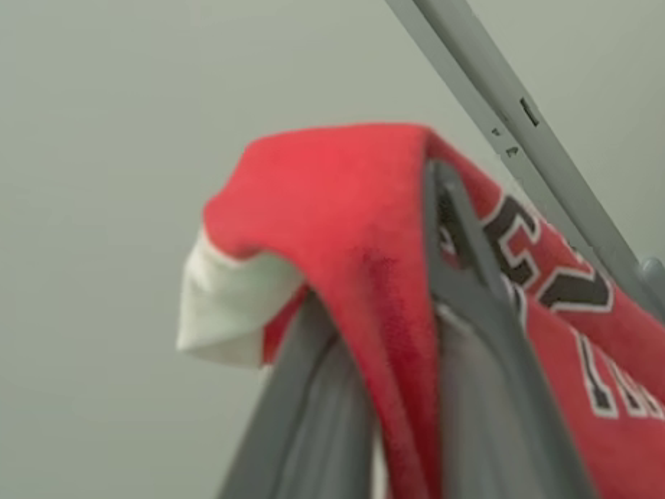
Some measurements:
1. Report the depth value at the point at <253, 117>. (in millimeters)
About 654 mm
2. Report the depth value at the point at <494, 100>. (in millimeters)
About 789 mm
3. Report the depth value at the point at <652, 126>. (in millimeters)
About 891 mm
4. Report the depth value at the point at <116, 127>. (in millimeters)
About 594 mm
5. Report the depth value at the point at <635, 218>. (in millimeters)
About 882 mm
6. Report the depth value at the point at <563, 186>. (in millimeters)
About 832 mm
